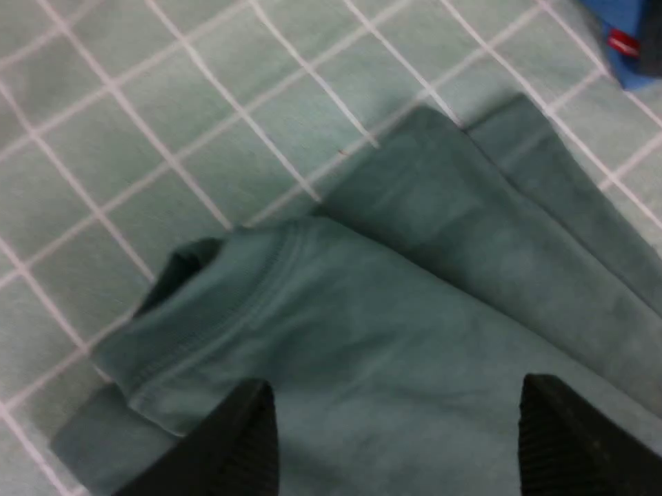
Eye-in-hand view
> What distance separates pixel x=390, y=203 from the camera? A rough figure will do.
Approximately 28 centimetres.
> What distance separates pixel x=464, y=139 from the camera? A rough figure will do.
Approximately 29 centimetres.
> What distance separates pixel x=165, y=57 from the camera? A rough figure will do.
Approximately 30 centimetres.
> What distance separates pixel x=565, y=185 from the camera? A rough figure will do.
Approximately 28 centimetres.
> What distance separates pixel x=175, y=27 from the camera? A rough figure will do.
Approximately 30 centimetres.
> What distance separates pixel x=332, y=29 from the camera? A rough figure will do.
Approximately 31 centimetres.
